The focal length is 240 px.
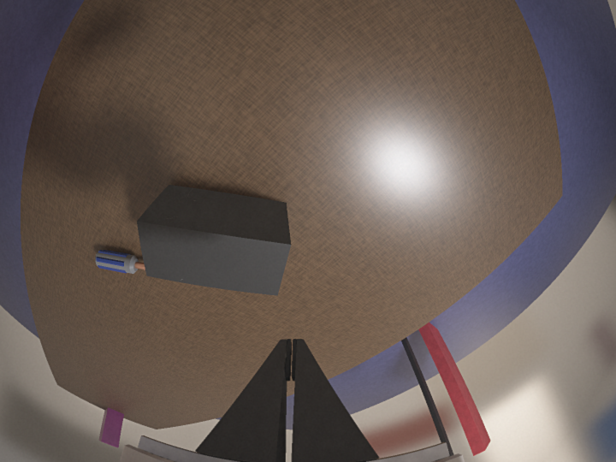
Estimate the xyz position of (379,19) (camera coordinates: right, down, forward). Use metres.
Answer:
(0.052, -0.155, 0.122)

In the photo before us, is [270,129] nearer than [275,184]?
Yes

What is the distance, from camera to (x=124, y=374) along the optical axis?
1.207 ft

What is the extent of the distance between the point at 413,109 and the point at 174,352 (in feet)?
1.460

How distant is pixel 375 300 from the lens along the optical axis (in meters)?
0.287

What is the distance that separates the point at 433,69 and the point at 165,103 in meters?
0.210

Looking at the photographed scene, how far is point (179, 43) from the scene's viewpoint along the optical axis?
4.54 inches

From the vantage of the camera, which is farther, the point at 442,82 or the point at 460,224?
the point at 460,224

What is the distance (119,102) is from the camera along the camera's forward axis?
0.418ft

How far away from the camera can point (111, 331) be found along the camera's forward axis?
275 millimetres

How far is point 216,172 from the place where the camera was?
175 millimetres

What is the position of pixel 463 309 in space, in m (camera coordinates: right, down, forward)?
(1.640, 0.827, 2.080)

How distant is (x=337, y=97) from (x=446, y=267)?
0.805 ft

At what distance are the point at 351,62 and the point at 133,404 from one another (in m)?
1.020

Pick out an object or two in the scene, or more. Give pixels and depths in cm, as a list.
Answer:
- screwdriver (118, 262): 18.6 cm
- block (216, 239): 14.0 cm

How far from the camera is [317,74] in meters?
0.145

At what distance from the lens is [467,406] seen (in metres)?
1.202

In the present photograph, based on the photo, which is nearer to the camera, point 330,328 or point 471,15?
point 471,15
